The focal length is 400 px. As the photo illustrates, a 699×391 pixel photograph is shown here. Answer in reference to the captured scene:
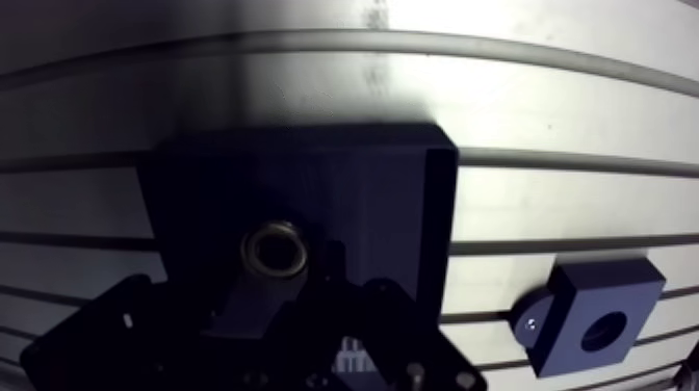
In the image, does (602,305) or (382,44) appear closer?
(382,44)

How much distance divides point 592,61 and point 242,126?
168 mm

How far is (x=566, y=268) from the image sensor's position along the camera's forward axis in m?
0.200

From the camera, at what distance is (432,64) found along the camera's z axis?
6.12 inches

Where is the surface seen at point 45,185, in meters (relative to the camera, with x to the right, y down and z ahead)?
(-0.171, -0.012, 0.180)

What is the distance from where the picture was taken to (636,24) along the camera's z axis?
14.0 centimetres

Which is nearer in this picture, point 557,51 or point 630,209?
point 557,51

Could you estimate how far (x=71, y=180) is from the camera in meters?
0.179

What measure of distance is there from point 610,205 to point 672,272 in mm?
104

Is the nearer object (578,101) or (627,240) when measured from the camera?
(578,101)

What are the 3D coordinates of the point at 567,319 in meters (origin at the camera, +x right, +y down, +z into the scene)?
(0.124, 0.063, 0.192)

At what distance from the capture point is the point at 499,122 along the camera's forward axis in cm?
16.6

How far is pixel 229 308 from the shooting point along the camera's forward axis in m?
0.208

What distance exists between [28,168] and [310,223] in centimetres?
17.1

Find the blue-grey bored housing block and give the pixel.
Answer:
(598,318)

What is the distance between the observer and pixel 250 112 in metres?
0.164

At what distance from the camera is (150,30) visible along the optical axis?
0.477ft

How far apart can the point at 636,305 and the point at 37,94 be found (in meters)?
0.358
